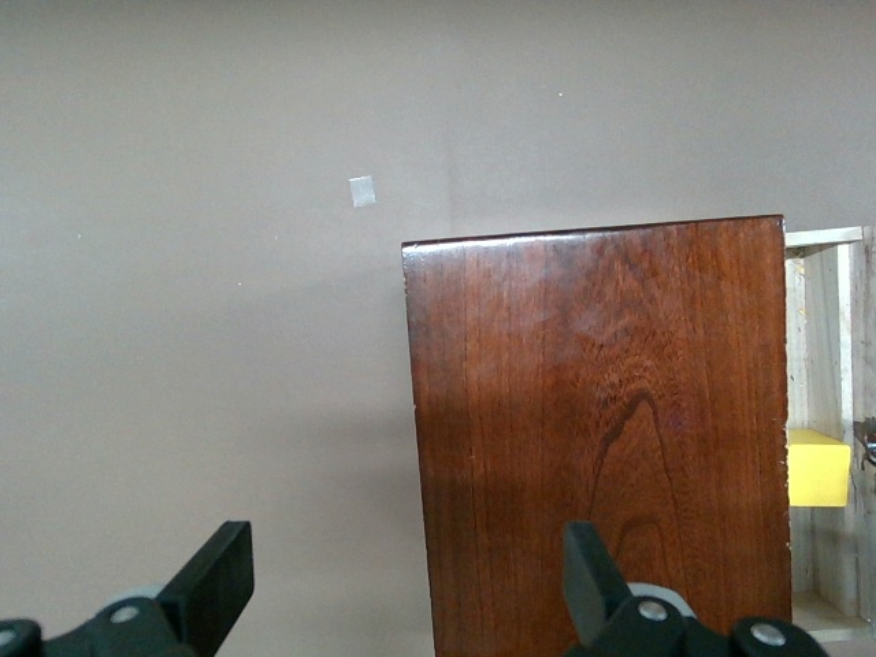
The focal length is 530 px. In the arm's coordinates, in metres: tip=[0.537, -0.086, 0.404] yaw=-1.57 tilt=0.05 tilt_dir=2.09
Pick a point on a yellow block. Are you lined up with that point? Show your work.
Yellow block: at (819, 459)
Going straight down, the gripper lands at: (439, 393)
Offset right in the picture: about 0.294 m
Offset up in the picture: about -0.067 m
Picture right, in the arm's axes = (cos(yaw), sin(yaw)) = (cos(-1.57), sin(-1.57)) = (0.001, -1.000)
Picture up, in the arm's axes = (-sin(yaw), cos(yaw)) = (1.000, 0.001)
Move = offset right * picture right + offset up * picture up = 0.294 * (0.001, -1.000) + (-0.067) * (1.000, 0.001) = (-0.067, -0.294) m
Target = tip + move = (0.537, -0.086) + (-0.067, -0.294) = (0.470, -0.380) m
Distance to move = sqrt((-0.067)^2 + (-0.294)^2) = 0.302 m
Lined up (within 0.02 m)? 0.302 >= 0.02, so no
